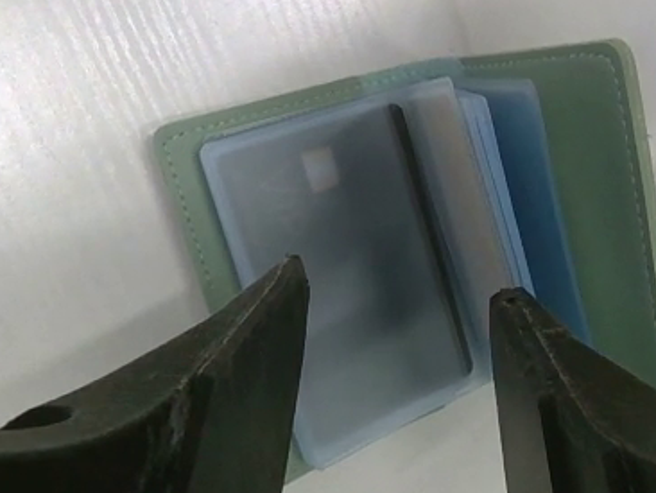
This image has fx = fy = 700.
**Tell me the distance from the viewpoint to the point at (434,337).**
8.0 in.

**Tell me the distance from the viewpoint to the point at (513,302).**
5.0 in.

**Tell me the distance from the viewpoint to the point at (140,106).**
7.3 in.

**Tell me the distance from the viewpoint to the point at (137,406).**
3.5 in.

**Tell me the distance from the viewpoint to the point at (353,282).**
7.8 in.

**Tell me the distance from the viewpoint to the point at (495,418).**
8.9 in.

